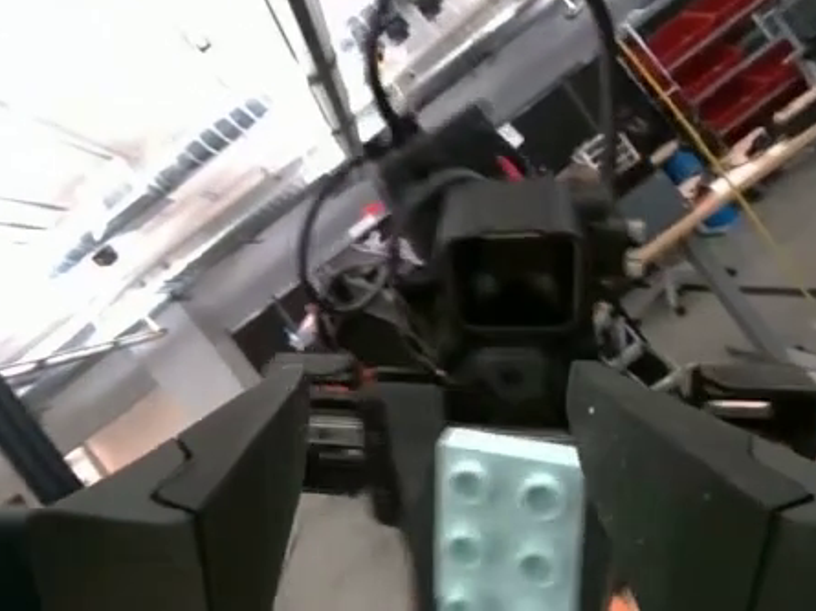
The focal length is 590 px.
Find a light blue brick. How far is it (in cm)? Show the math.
Location: (510, 483)
Edge pixels: (437, 519), (582, 521)
Size in pixels = √((582 - 437)² + (521 - 519)²) = 145 px
Real size ≈ 3.2 cm
Depth = focal length × real size / size in pixels = 590 × 3.2 / 145 = 13.0 cm
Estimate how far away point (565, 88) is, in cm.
470.1
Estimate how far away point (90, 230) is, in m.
3.994
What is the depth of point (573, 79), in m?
4.700
